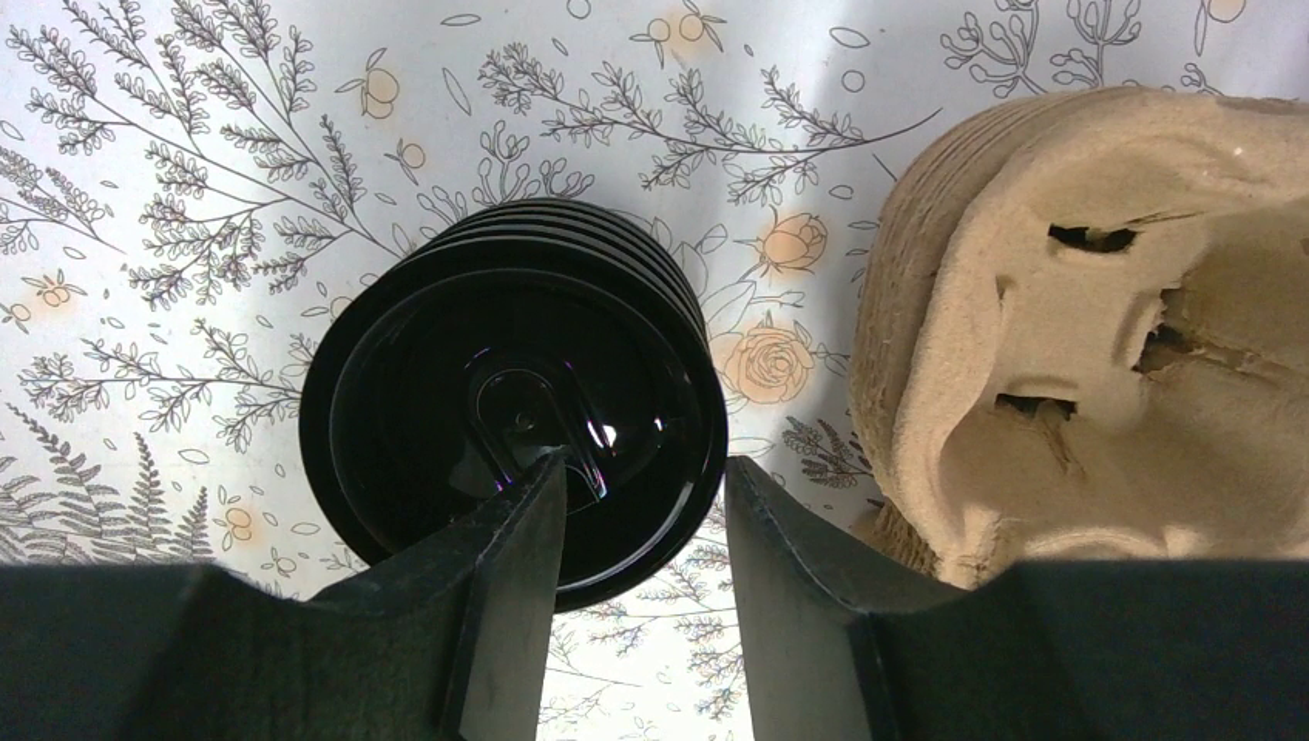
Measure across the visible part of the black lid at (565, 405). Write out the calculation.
Physical size ≈ 8.5 cm
Endpoints: (321, 345), (724, 445)
Size in the image = √((724 − 321)² + (445 − 345)²) = 415 px
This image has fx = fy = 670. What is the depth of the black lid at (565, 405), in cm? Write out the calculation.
Depth = focal length × physical size / size in the image = 670 × 8.5 / 415 = 13.7 cm
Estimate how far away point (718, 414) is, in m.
0.14
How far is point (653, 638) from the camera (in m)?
0.25
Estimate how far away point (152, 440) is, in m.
0.23
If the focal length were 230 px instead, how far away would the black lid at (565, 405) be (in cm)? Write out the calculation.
Depth = focal length × physical size / size in the image = 230 × 8.5 / 415 = 4.7 cm
